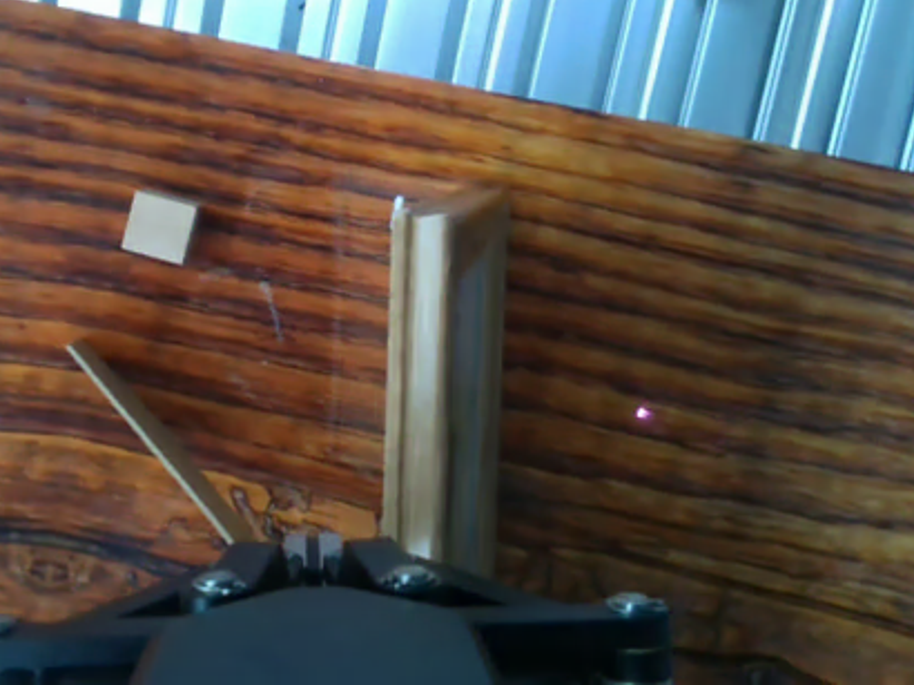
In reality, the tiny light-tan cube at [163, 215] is 3.1 centimetres wide.
